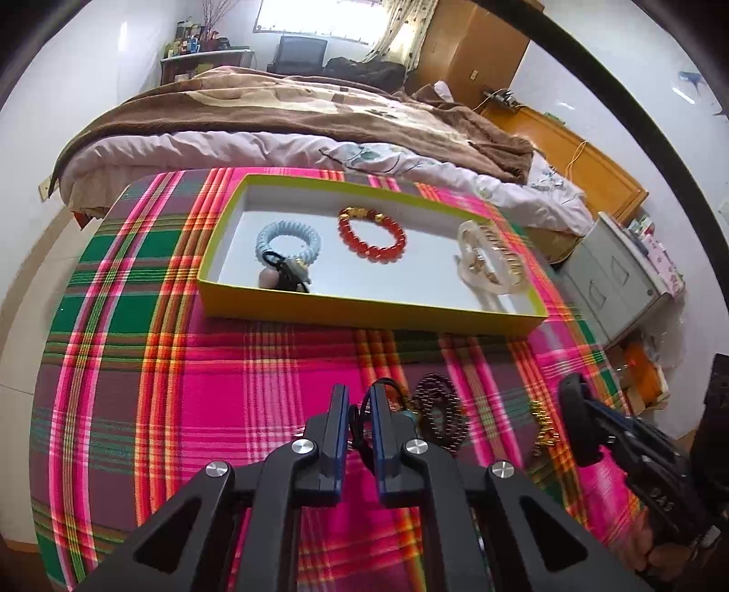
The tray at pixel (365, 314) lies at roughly 18 centimeters from the camera.
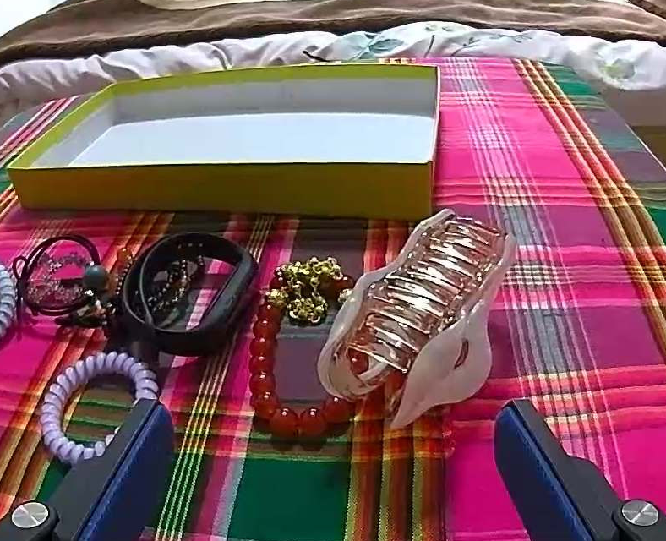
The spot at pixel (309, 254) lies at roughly 25 centimeters from the camera.
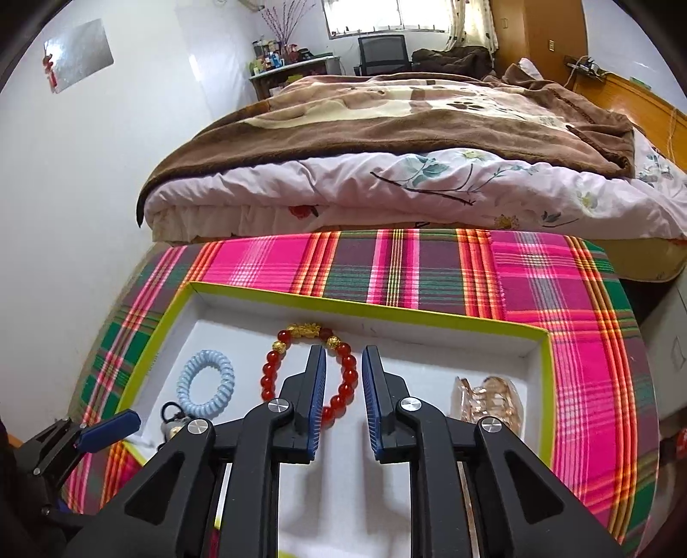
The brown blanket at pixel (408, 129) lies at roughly 55 centimeters from the camera.
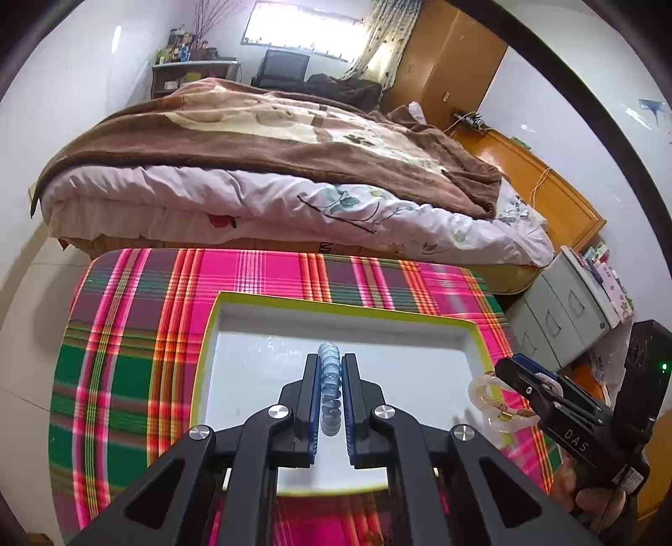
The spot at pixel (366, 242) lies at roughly 58 centimeters from the camera.
